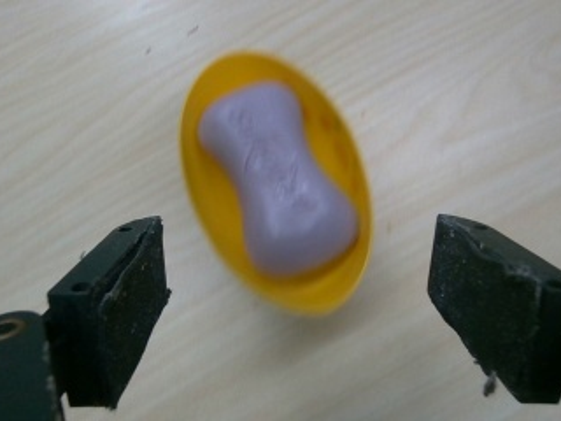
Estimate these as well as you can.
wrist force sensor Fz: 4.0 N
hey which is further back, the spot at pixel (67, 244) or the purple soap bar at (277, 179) The spot at pixel (67, 244) is deeper.
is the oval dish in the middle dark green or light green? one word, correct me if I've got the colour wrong Yellow
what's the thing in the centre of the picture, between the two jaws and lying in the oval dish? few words a purple bar of soap
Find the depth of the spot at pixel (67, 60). Maybe 252 mm.
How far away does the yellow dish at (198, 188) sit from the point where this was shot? The depth is 168 mm.
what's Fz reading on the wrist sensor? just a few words 4.0 N
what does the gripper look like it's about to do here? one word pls Grasping
